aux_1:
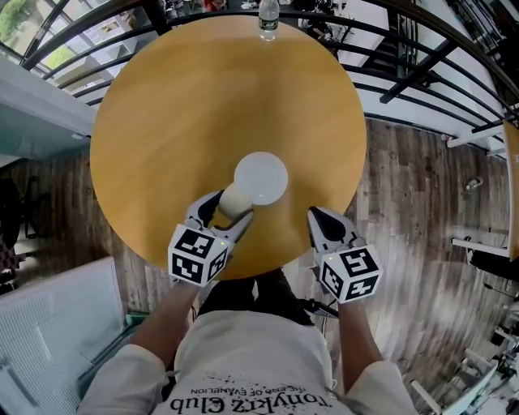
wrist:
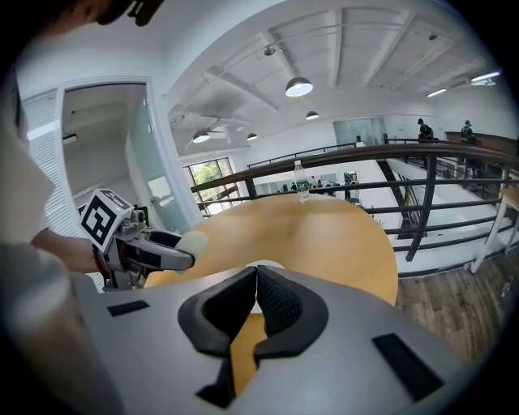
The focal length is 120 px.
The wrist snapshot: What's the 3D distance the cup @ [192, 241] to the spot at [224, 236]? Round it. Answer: Close to 0.4 m.
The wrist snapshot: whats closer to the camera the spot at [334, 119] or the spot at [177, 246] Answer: Looks like the spot at [177, 246].
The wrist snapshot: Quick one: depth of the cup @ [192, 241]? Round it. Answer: The camera is 0.2 m from the cup @ [192, 241].
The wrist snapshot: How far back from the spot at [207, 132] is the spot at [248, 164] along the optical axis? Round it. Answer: The spot at [248, 164] is 3.1 m farther back.
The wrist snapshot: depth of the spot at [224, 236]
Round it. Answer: About 0.6 m from the camera.
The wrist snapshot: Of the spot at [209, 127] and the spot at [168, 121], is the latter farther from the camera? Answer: no
